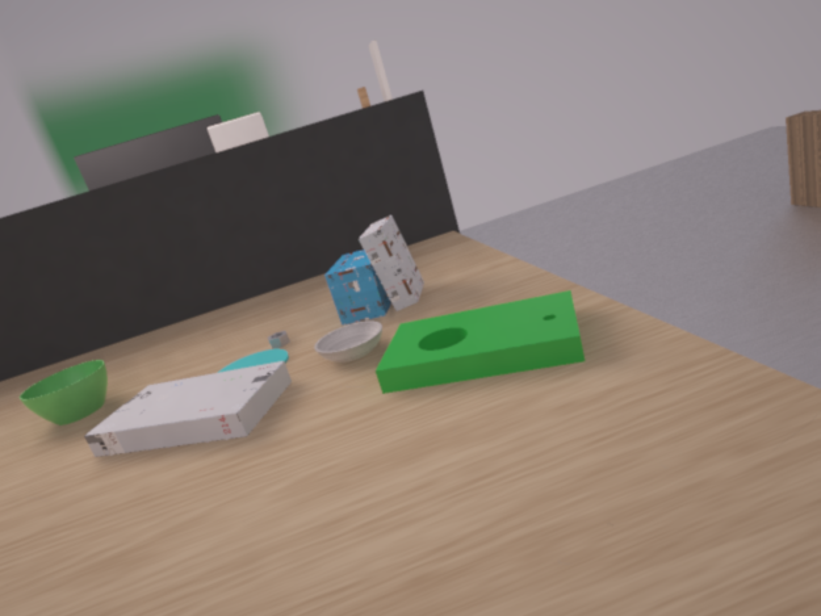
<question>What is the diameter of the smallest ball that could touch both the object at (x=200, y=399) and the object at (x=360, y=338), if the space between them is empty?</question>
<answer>3.7 centimeters.</answer>
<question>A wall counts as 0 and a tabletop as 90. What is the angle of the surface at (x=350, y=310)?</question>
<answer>0°.</answer>
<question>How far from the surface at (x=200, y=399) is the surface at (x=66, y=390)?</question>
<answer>22.2 centimeters.</answer>
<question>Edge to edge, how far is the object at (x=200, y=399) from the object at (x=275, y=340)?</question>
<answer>11.4 centimeters.</answer>
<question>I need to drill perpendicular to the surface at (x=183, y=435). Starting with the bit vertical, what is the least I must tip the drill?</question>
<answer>90°.</answer>
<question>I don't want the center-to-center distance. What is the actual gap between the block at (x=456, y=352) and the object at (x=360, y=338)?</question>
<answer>2.2 centimeters.</answer>
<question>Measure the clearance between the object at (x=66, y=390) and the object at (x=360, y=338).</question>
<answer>29.4 centimeters.</answer>
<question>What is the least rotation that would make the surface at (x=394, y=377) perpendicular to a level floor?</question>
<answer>0°.</answer>
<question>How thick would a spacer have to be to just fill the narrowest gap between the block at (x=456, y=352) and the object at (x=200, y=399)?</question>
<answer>12.4 centimeters.</answer>
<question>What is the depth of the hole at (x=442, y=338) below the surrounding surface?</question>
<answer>1.9 centimeters.</answer>
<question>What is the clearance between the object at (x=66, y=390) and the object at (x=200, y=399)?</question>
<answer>8.7 centimeters.</answer>
